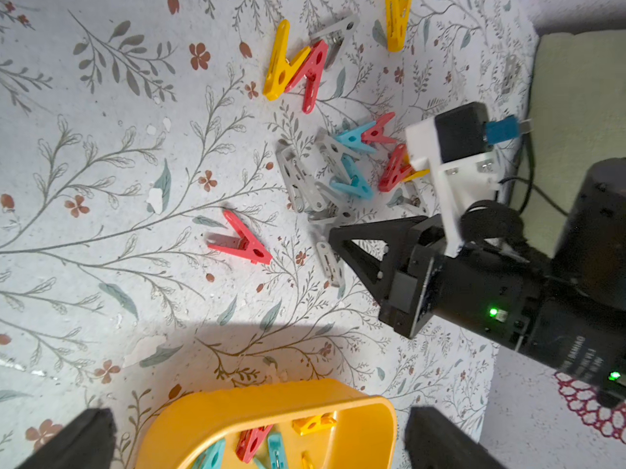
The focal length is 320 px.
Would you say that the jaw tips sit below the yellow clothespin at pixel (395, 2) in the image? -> yes
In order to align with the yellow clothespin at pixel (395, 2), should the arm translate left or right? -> right
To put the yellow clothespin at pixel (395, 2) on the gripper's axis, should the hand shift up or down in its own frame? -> up
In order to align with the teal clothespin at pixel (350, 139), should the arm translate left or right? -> right
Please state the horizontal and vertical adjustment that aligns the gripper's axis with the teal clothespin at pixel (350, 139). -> 7.9 centimetres right, 3.1 centimetres up
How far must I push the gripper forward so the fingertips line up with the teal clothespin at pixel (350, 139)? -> 25.6 centimetres
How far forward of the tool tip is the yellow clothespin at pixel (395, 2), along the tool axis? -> 32.0 centimetres
